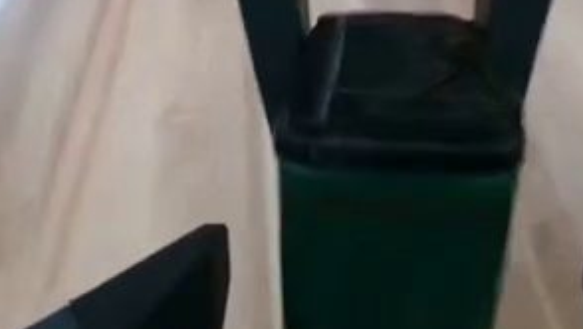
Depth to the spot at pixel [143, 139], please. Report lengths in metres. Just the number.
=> 0.270
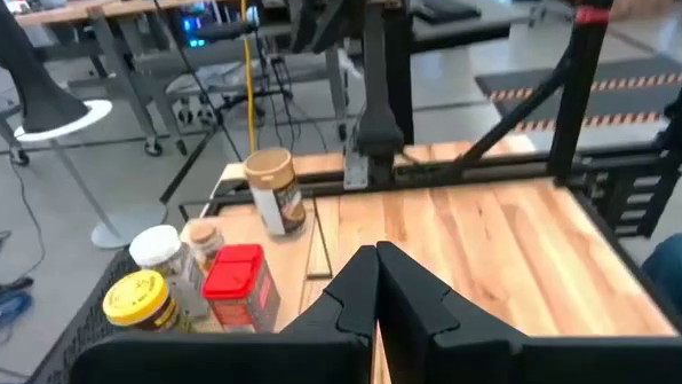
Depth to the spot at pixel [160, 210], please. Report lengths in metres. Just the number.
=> 2.094
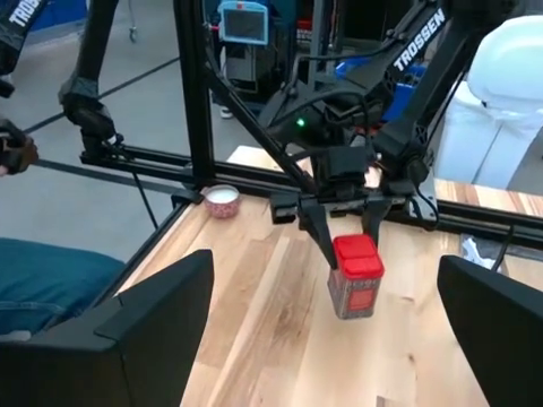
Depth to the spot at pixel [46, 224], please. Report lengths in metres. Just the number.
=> 1.780
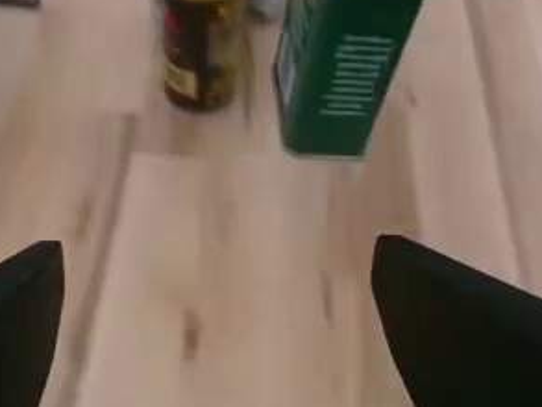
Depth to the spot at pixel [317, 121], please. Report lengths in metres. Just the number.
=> 0.228
